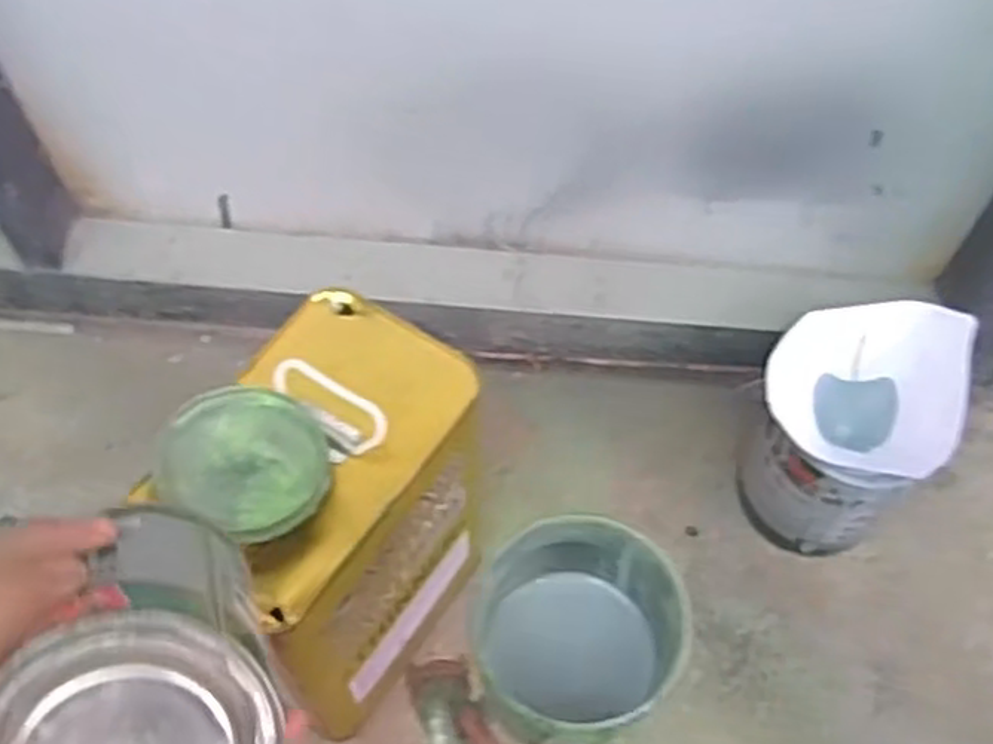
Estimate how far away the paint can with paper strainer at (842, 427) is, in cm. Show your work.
Edge pixels: (845, 305), (844, 550)
Real size ≈ 16.6 cm
Size in the image = √((845 - 844)² + (550 - 305)²) = 245 px
Focal length ≈ 1010 px
Distance = focal length · real size / size in the image = 1010 · 16.6 / 245 = 68.4 cm
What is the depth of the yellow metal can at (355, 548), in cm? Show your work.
Edge pixels: (347, 290), (347, 740)
Real size ≈ 26.3 cm
Size in the image = 740 - 290 = 450 px
Distance = focal length · real size / size in the image = 1010 · 26.3 / 450 = 59.0 cm
